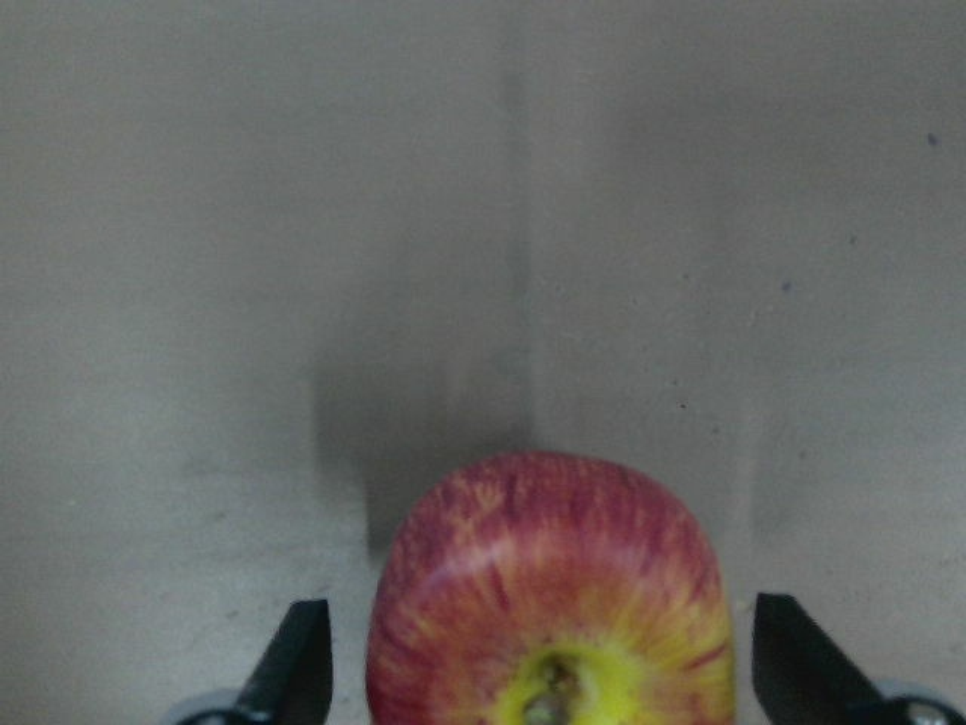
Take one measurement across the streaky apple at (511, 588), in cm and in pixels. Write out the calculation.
Actual span ≈ 5.5 cm
Edge pixels: (378, 588), (723, 588)
Apparent span = 723 - 378 = 345 px
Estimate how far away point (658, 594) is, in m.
0.102
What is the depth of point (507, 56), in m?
0.153
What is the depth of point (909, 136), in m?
0.160
